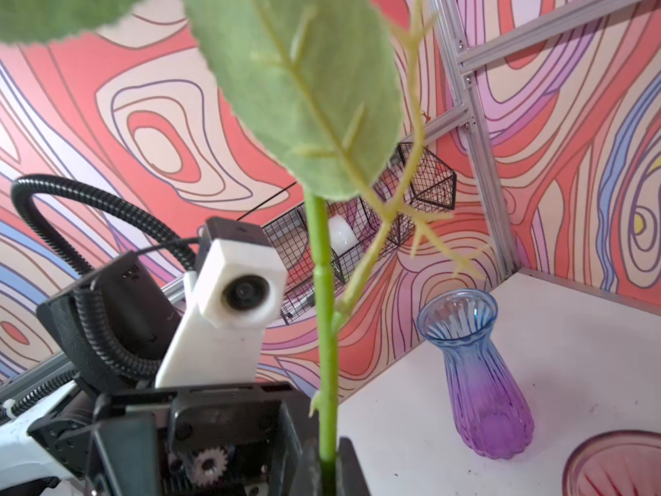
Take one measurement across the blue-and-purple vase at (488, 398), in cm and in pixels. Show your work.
Real size ≈ 23.4 cm
Opposite edges: (447, 292), (512, 457)
Size in the image = √((512 - 447)² + (457 - 292)²) = 177 px
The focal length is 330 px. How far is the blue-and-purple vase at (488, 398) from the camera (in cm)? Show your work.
Distance from the camera = focal length · real size / size in the image = 330 · 23.4 / 177 = 43.6 cm
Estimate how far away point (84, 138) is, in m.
0.515
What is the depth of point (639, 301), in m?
0.580
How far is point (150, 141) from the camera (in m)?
0.543
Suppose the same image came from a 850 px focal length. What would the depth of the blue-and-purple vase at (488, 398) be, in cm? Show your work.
Distance from the camera = focal length · real size / size in the image = 850 · 23.4 / 177 = 112.4 cm
